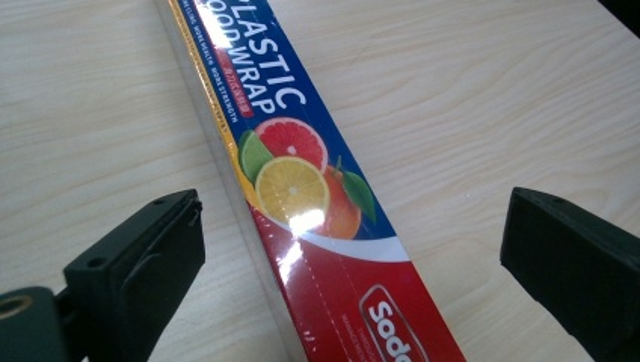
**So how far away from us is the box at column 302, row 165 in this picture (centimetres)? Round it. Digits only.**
13

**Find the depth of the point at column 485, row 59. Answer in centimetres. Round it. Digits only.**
27

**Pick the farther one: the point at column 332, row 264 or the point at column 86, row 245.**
point at column 86, row 245

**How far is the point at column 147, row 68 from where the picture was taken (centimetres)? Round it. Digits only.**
21

